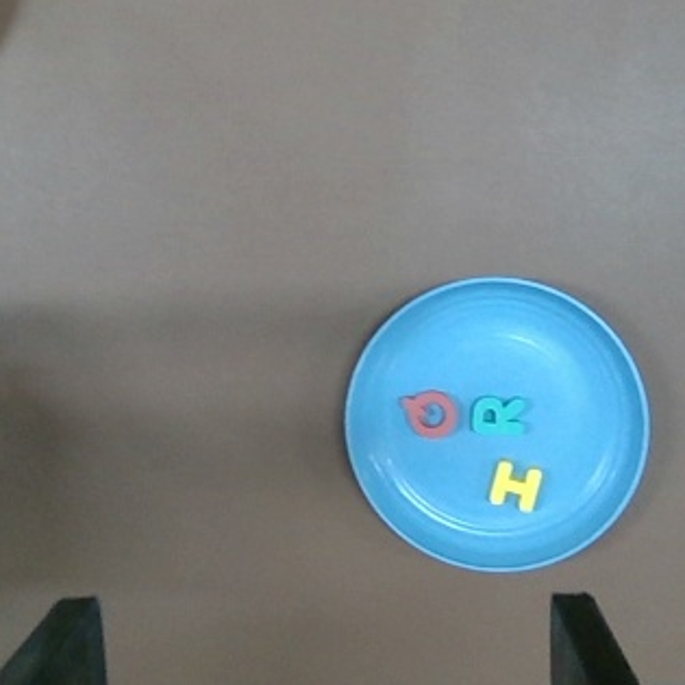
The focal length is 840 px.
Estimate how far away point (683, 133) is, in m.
0.539
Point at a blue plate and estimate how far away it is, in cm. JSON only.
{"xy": [496, 412], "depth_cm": 56.4}
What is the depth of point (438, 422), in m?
0.572
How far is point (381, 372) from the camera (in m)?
0.570
